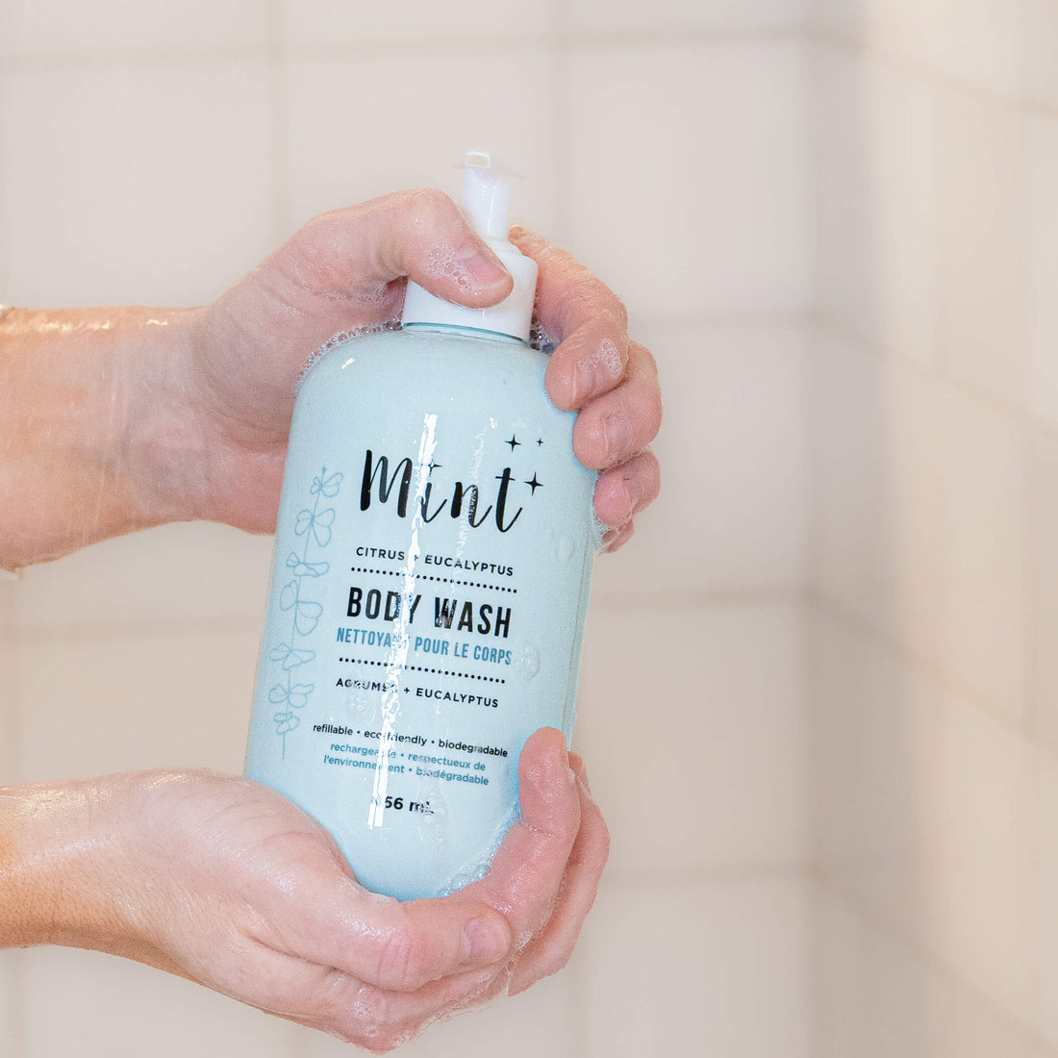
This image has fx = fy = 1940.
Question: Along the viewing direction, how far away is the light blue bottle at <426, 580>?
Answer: 20.0 in

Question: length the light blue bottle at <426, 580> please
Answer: 7.7 in

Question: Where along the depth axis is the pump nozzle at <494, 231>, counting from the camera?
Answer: 21.2 in

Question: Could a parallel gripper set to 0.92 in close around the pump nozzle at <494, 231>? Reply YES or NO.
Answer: NO

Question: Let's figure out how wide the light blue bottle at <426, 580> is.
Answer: 3.2 in

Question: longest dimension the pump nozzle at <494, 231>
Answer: 1.9 in

